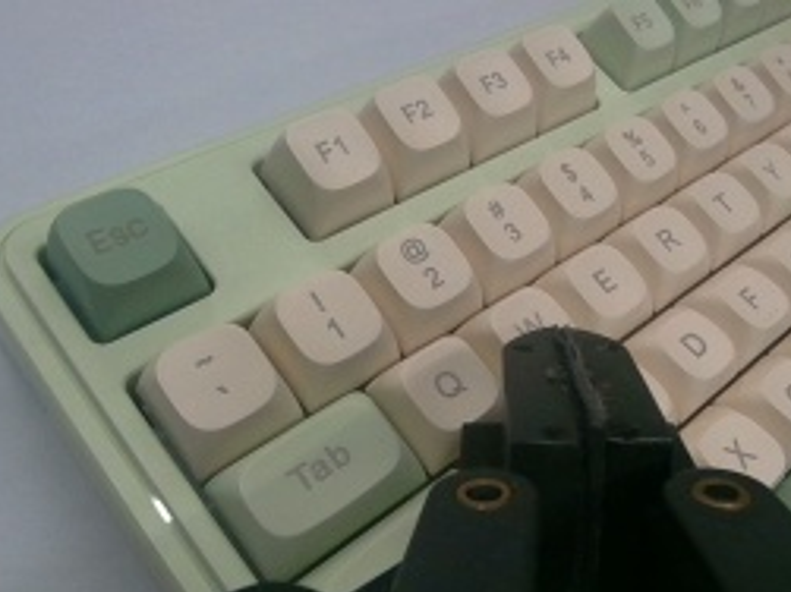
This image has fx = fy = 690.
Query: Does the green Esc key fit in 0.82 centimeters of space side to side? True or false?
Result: false
